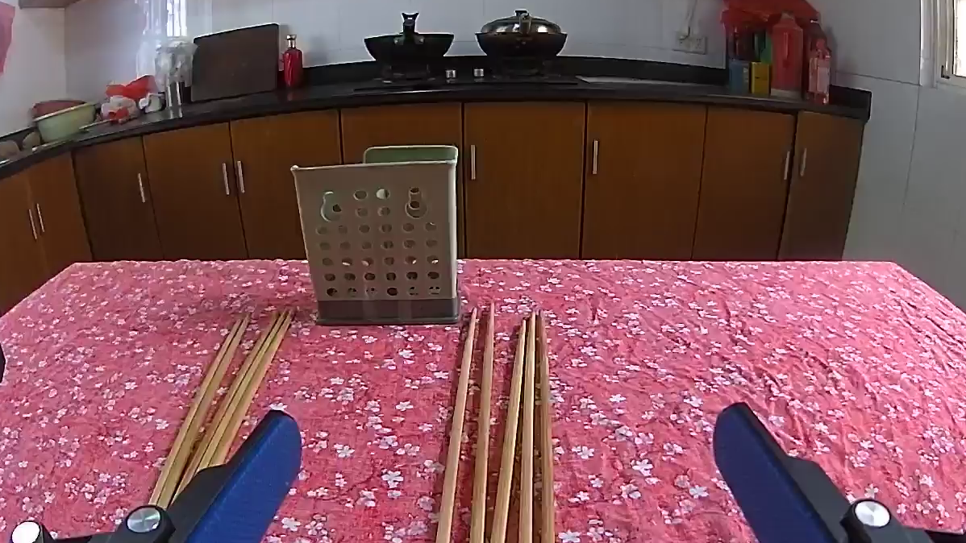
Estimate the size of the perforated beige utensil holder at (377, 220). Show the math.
Physical size ≈ 15.9 cm
Edge pixels: (374, 147), (377, 324)
Apparent size = sqrt((377 - 374)^2 + (324 - 147)^2) = 177 px
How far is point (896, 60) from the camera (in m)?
1.327
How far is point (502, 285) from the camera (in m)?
0.509
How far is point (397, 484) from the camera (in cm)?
26.4
